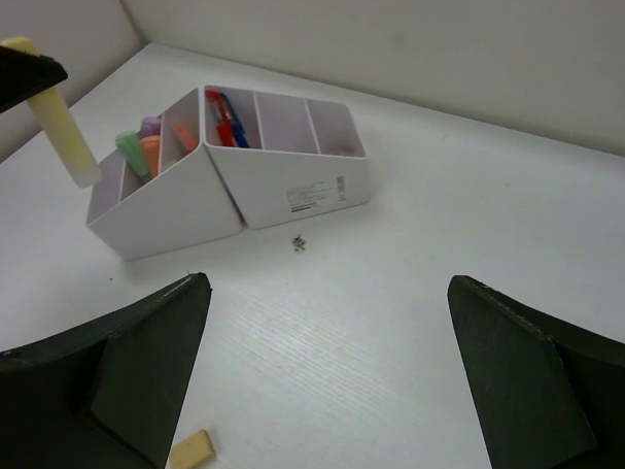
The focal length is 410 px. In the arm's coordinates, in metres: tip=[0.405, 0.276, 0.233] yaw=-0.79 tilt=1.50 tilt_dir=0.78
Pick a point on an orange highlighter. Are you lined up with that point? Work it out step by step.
Orange highlighter: at (149, 143)
Where the gripper would land if lowered straight down: (360, 419)
Error right in the picture ~ -0.189 m
Error up in the picture ~ 0.232 m
Picture right, in the arm's axes = (cos(yaw), sin(yaw)) = (cos(-0.79), sin(-0.79)) = (0.704, -0.710)
Picture up, in the arm's axes = (-sin(yaw), cos(yaw)) = (0.710, 0.704)
Move = error right * picture right + error up * picture up = -0.189 * (0.704, -0.710) + 0.232 * (0.710, 0.704) = (0.032, 0.298) m
New position = tip + move = (0.405, 0.276) + (0.032, 0.298) = (0.437, 0.574) m
Distance to move = sqrt(0.032**2 + 0.298**2) = 0.300 m
Lined up (within 0.02 m)? 0.300 >= 0.02, so no
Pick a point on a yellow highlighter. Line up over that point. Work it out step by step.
Yellow highlighter: at (46, 104)
Where the gripper would land if lowered straight down: (360, 419)
Error right in the picture ~ -0.213 m
Error up in the picture ~ 0.180 m
Picture right, in the arm's axes = (cos(yaw), sin(yaw)) = (cos(-0.79), sin(-0.79)) = (0.704, -0.710)
Picture up, in the arm's axes = (-sin(yaw), cos(yaw)) = (0.710, 0.704)
Move = error right * picture right + error up * picture up = -0.213 * (0.704, -0.710) + 0.180 * (0.710, 0.704) = (-0.022, 0.278) m
New position = tip + move = (0.405, 0.276) + (-0.022, 0.278) = (0.383, 0.554) m
Distance to move = sqrt((-0.022)**2 + 0.278**2) = 0.279 m
Already lined up (within 0.02 m)? 0.279 >= 0.02, so no
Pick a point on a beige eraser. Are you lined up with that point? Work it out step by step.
Beige eraser: at (196, 450)
Where the gripper would land if lowered straight down: (360, 419)
Error right in the picture ~ -0.131 m
Error up in the picture ~ -0.022 m
Picture right, in the arm's axes = (cos(yaw), sin(yaw)) = (cos(-0.79), sin(-0.79)) = (0.704, -0.710)
Picture up, in the arm's axes = (-sin(yaw), cos(yaw)) = (0.710, 0.704)
Move = error right * picture right + error up * picture up = -0.131 * (0.704, -0.710) + (-0.022) * (0.710, 0.704) = (-0.108, 0.078) m
New position = tip + move = (0.405, 0.276) + (-0.108, 0.078) = (0.297, 0.354) m
Distance to move = sqrt((-0.108)**2 + 0.078**2) = 0.133 m
Lined up (within 0.02 m)? 0.133 >= 0.02, so no
